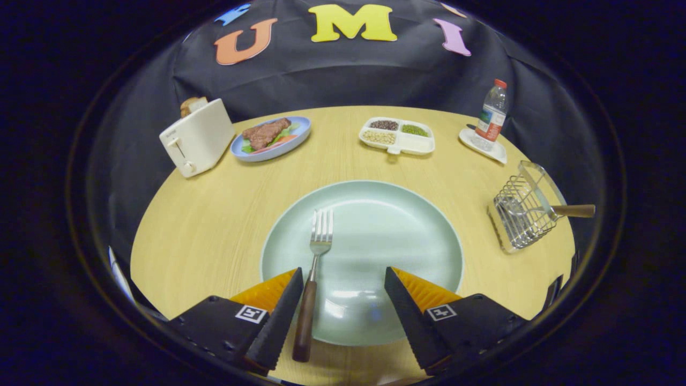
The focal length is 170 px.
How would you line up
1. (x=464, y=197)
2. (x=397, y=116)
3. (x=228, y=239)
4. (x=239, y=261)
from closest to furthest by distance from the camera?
(x=239, y=261)
(x=228, y=239)
(x=464, y=197)
(x=397, y=116)

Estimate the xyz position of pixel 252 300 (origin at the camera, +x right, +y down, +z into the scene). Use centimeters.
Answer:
(-6.0, 7.5, 7.7)

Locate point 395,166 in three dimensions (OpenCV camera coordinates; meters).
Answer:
(0.080, -0.060, 0.280)

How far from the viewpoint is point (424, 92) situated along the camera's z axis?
589 millimetres

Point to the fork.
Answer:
(306, 314)

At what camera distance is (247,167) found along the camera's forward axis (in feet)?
0.991

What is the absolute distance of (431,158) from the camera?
0.977 feet

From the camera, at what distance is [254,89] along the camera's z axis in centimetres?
51.4

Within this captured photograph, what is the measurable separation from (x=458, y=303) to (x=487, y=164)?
37.4 centimetres

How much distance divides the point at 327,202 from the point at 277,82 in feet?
2.268

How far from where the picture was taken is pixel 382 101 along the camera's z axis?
63.6 cm

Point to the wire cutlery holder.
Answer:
[522,212]

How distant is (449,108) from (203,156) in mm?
1004

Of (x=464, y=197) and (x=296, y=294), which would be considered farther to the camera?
(x=464, y=197)

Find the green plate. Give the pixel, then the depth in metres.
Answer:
(396, 231), 0.187 metres

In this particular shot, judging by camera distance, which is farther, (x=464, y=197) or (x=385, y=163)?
(x=385, y=163)

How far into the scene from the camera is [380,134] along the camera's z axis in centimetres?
33.6

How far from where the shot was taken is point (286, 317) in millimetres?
80

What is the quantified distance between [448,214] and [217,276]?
0.318m

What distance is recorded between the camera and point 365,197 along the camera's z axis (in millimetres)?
220
